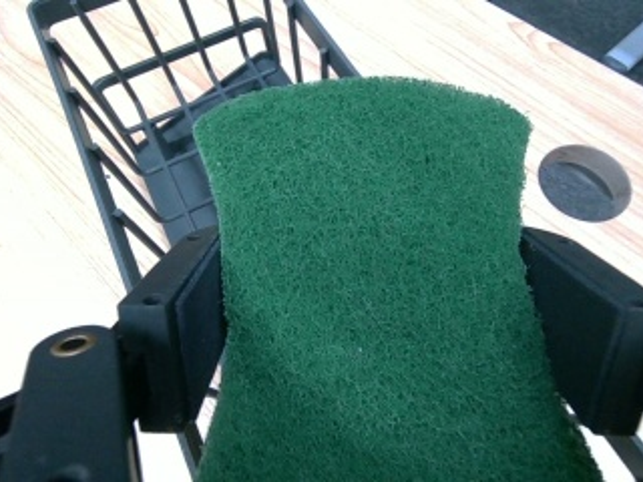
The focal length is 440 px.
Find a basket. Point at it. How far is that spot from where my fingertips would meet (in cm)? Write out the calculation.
Where the fingertips would meet: pixel (371, 266), depth: about 11.2 cm
Basket: pixel (149, 65), depth: about 20.5 cm
Ahead = object depth - fingertip depth = 20.5 - 11.2 = 9.3 cm
Right of the fingertips: about -9.7 cm
Down from the fingertips: about -8.9 cm
Total distance = sqrt(ahead^2 + right^2 + down^2) = sqrt(9.3^2 + (-9.7)^2 + (-8.9)^2) = 16.1 cm
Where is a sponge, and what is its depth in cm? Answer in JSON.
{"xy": [388, 384], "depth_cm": 7.5}
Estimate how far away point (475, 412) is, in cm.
7.4
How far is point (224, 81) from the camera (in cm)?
23.8
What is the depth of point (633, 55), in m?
1.093
